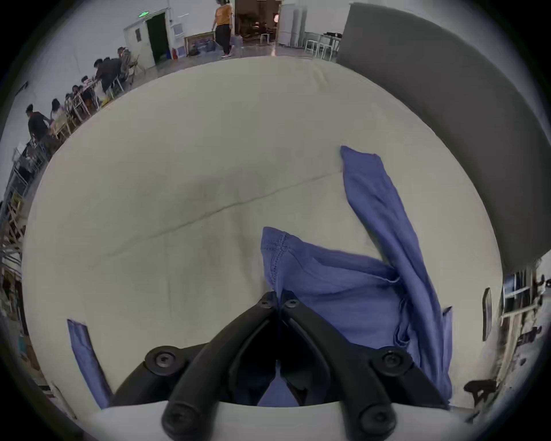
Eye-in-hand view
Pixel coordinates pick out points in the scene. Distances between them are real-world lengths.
(1) what is distance between the point at (241,83) and the point at (350,120)
Solution: 11.8 inches.
(2) Out of the point at (358,108) and the point at (307,79), which one is the farther away?
Solution: The point at (307,79).
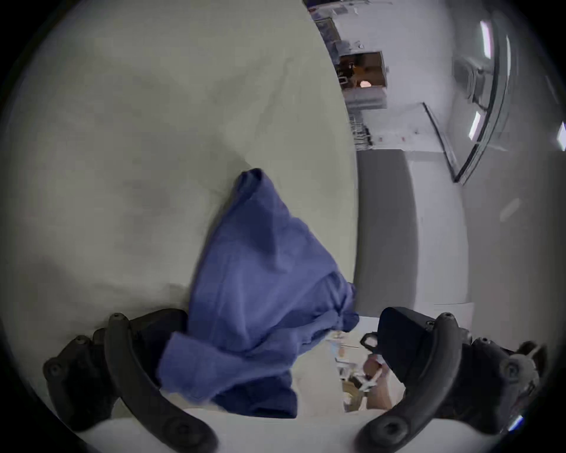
(3) what is distance between the point at (365,108) and the point at (388,254)
Solution: 255.8 inches.
(4) Out of the point at (405,119) and the point at (368,297), which one is the farther away?
Solution: The point at (405,119).
